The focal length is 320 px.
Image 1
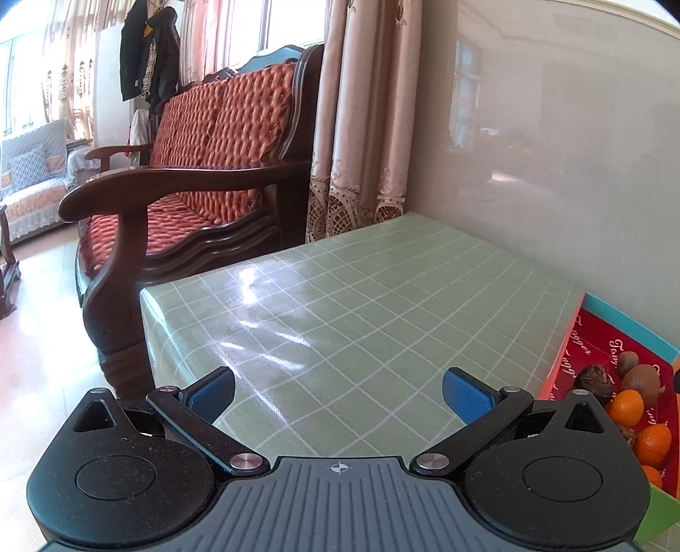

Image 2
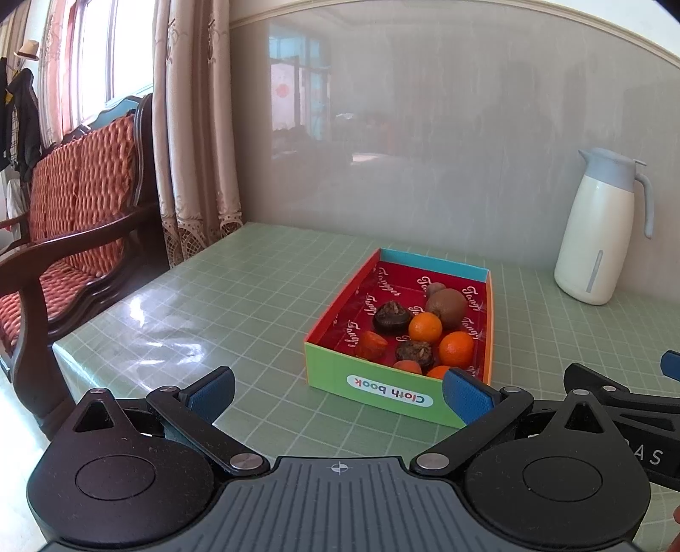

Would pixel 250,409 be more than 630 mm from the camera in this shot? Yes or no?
No.
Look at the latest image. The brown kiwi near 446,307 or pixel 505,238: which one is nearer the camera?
The brown kiwi near 446,307.
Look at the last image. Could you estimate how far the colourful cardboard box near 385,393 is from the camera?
262 mm.
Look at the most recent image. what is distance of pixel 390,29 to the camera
445 mm.
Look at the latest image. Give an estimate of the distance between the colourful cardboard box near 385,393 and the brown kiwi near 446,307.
147 mm.
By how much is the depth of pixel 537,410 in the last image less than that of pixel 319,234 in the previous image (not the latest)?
606 mm.
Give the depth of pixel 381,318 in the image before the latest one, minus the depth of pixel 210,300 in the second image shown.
-118 mm.
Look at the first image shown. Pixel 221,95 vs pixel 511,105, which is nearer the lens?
Pixel 511,105.
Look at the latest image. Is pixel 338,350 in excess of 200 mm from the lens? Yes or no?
Yes.
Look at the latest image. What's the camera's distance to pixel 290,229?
683 mm.
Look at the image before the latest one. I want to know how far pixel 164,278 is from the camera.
582 mm.
